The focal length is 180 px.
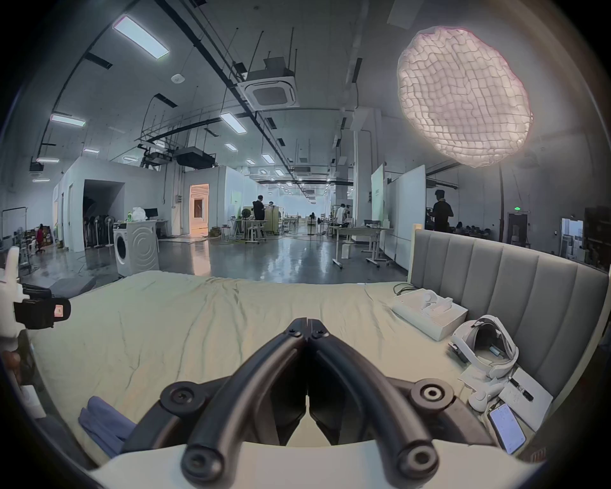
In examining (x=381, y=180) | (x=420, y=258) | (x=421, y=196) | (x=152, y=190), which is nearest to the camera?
(x=420, y=258)

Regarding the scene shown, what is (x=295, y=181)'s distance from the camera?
23.023ft

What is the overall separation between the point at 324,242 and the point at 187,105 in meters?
6.23

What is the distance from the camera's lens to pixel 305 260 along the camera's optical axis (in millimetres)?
3760

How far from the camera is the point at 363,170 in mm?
5668

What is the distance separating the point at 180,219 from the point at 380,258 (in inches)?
304.42

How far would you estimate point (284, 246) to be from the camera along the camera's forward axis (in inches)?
207.69

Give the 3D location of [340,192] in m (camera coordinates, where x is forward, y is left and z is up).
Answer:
(6.983, -1.404, 2.093)

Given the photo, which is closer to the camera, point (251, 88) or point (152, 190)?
point (251, 88)

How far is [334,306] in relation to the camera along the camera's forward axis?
793 millimetres

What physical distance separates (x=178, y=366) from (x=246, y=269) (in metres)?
2.82

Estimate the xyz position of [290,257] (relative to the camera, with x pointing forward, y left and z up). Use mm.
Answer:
(3996, 329, -272)

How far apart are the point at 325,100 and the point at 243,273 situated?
5.76 m

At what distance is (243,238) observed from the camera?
617.6 centimetres

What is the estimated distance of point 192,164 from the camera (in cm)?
599.8

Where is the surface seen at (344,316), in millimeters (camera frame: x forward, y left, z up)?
(699, -160, -296)

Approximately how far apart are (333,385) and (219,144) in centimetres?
863.6

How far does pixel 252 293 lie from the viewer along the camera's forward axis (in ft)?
2.96

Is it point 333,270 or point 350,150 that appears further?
point 350,150

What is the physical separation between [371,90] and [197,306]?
644.4 centimetres

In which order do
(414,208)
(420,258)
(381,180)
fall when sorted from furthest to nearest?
(381,180), (414,208), (420,258)

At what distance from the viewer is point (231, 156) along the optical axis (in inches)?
277.58

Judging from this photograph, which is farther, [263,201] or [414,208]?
[263,201]
